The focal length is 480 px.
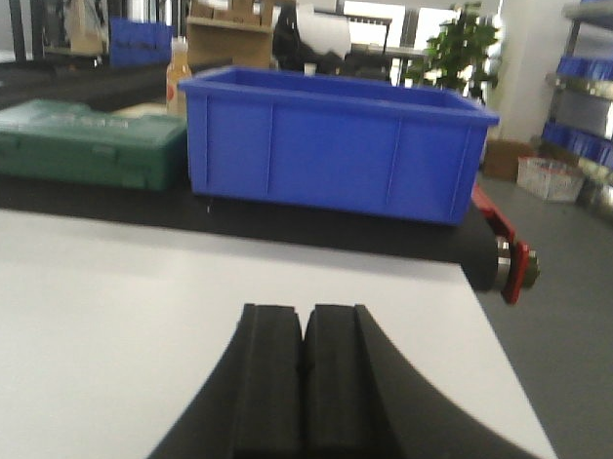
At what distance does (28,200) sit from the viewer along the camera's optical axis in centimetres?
76.0

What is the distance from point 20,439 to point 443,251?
0.569 meters

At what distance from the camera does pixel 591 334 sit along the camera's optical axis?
6.354ft

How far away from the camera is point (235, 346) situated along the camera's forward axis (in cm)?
10.0

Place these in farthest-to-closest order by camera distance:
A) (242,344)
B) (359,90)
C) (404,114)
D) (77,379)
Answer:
1. (359,90)
2. (404,114)
3. (77,379)
4. (242,344)

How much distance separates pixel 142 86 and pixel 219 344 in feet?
3.967

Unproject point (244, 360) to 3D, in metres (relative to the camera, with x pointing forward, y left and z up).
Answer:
(0.094, 0.012, -0.025)

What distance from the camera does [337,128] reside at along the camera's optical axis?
712 millimetres

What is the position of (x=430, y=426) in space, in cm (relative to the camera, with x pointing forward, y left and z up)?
(7.5, -1.9, -3.0)

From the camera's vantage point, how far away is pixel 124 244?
0.687 meters

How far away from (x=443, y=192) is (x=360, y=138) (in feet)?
0.496

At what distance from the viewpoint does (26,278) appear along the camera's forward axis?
22.76 inches

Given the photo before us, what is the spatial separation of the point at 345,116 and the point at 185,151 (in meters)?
0.315

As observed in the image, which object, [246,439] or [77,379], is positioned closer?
[246,439]

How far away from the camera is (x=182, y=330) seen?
1.685ft

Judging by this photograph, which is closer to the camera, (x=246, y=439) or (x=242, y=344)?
(x=246, y=439)

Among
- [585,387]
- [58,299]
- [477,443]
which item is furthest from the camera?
[585,387]

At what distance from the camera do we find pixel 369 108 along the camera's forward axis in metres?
0.689

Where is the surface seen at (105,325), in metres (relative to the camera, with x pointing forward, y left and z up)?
(0.507, 0.207, -0.100)

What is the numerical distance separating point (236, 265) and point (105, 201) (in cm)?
25.9

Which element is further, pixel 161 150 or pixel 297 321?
pixel 161 150

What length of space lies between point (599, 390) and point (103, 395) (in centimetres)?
169.9

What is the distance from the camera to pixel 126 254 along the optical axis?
0.658 meters
